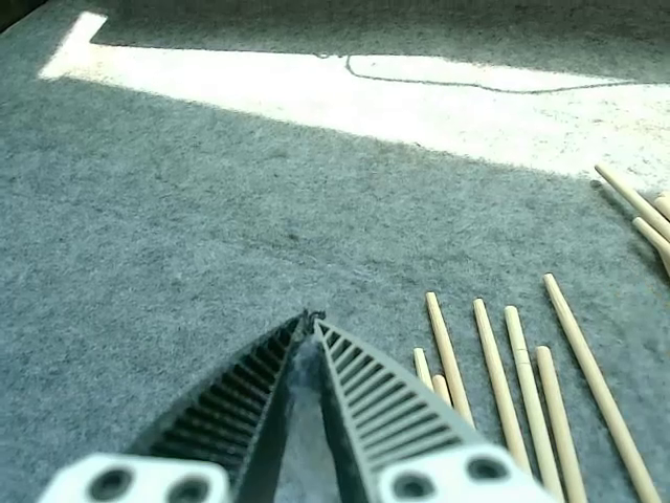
### Range to the spot at <400, 398>?
[A] 9.7 centimetres [B] 20.5 centimetres
A

### Length of the straight line joining the spot at <187, 73> and the spot at <123, 413>?
[A] 24.7 centimetres [B] 42.9 centimetres [C] 14.2 centimetres [D] 74.7 centimetres
A

### The spot at <123, 413> — depth?
[A] 19.8 centimetres [B] 10.0 centimetres
A

### Hey, which is nearer the camera, the spot at <410, 381> or the spot at <298, 324>?
[A] the spot at <410, 381> [B] the spot at <298, 324>
A

### Could you tell me how far apart the spot at <371, 77> and the spot at <298, 324> really are?
[A] 23.6 centimetres [B] 12.6 centimetres [C] 6.7 centimetres
A

### Depth reading at the spot at <27, 103>?
[A] 34.6 centimetres [B] 21.9 centimetres [C] 13.8 centimetres
A

### What depth would a depth sensor at the camera report for the spot at <371, 77>?
[A] 19.4 centimetres [B] 52.6 centimetres [C] 32.0 centimetres
C

